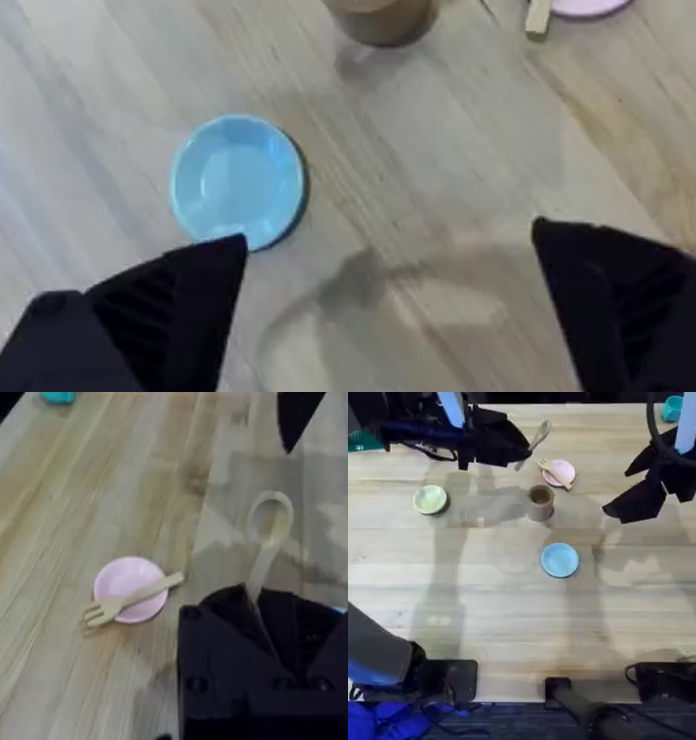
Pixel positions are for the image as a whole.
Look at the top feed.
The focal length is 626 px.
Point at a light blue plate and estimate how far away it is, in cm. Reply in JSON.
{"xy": [238, 182], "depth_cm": 36.3}
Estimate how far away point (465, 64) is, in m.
0.353
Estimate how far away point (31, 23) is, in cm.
39.1
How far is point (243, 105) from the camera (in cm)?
36.9
